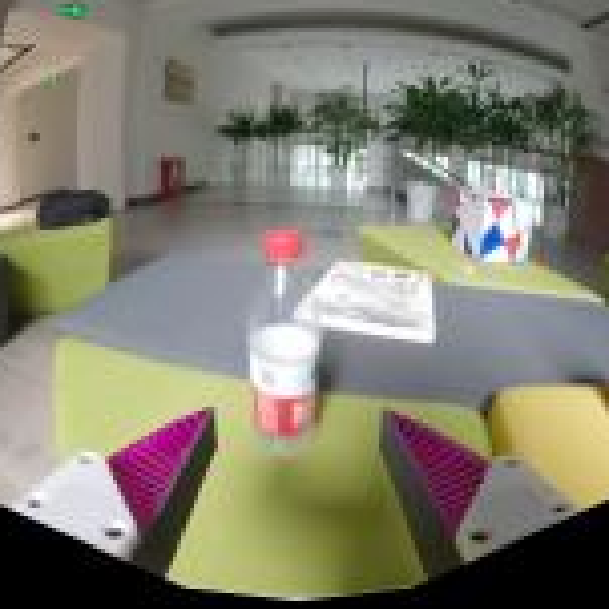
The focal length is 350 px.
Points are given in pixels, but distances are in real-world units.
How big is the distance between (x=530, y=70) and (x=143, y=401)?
7.571m

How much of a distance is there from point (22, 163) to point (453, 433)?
8885mm

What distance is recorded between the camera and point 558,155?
3270 millimetres

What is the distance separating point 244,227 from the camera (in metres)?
3.199

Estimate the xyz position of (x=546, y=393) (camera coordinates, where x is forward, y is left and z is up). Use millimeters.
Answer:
(367, -314, -121)

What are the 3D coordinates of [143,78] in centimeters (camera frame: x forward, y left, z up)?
(366.9, 219.1, 302.2)

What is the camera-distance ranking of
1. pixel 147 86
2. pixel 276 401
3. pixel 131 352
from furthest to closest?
pixel 147 86 > pixel 131 352 > pixel 276 401

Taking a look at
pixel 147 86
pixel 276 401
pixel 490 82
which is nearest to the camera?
pixel 276 401

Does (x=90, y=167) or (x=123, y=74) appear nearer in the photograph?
(x=123, y=74)

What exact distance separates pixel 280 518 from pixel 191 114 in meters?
6.131

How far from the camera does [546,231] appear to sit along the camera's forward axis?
360.6 cm

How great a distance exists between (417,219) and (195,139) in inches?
159.08

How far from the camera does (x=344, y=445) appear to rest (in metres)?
0.365

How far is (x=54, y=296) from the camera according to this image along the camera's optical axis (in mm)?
1390

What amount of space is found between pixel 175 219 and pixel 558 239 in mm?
4632

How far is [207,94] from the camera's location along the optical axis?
536.5 cm

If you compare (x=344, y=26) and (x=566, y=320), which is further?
(x=344, y=26)

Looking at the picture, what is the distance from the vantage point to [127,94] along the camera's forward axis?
3610 mm

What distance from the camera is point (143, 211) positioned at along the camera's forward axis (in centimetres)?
399.4

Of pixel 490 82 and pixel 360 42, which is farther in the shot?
pixel 490 82

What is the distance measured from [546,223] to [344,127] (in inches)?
151.66

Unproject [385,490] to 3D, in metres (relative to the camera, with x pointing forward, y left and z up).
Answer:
(0.306, -0.079, -0.183)

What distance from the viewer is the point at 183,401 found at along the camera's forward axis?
421mm
